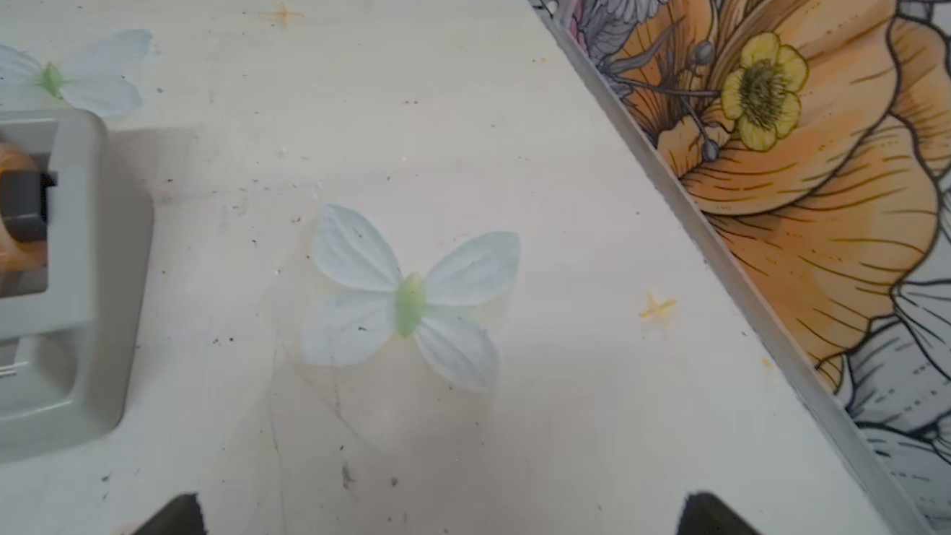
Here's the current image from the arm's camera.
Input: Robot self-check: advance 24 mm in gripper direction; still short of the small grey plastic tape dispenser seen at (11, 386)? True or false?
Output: true
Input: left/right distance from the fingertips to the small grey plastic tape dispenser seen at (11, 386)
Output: left by 126 mm
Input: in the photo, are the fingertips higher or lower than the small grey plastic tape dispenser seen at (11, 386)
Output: lower
